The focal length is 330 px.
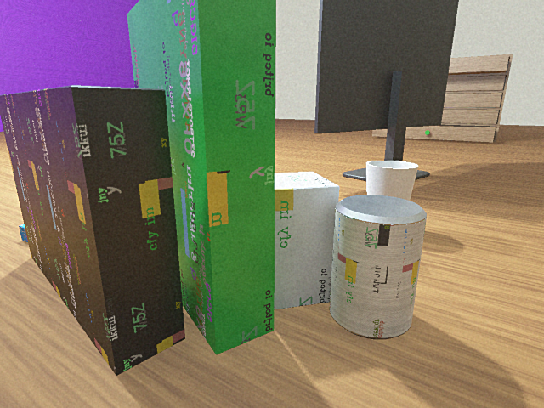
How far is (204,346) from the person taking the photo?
0.896ft

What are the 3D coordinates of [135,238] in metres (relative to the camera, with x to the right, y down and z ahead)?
(-0.095, 0.024, 0.231)

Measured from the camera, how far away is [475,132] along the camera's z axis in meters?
1.807

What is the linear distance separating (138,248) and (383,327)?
0.203m

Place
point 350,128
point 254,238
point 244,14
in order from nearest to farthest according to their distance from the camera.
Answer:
point 244,14 → point 254,238 → point 350,128

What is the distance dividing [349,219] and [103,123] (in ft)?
0.611

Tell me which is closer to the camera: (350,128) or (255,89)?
(255,89)

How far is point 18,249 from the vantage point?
45.6 centimetres

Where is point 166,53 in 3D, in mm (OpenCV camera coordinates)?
(-81, -116, 254)

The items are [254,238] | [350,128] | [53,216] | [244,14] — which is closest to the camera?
[244,14]

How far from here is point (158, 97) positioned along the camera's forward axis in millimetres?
222

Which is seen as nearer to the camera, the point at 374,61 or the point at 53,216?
the point at 53,216

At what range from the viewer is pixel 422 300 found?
0.340 metres

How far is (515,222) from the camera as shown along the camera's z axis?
0.573 metres

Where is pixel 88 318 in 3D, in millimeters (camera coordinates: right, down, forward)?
(-148, 92, 268)

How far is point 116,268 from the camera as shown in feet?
0.741

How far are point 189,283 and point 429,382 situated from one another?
0.203 metres

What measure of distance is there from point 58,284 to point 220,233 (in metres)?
0.211

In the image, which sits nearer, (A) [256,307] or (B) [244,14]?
(B) [244,14]

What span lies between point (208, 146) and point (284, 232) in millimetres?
118

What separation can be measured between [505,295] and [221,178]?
1.071 feet

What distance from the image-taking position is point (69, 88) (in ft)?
0.619

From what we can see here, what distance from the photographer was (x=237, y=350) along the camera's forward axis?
26.9 centimetres
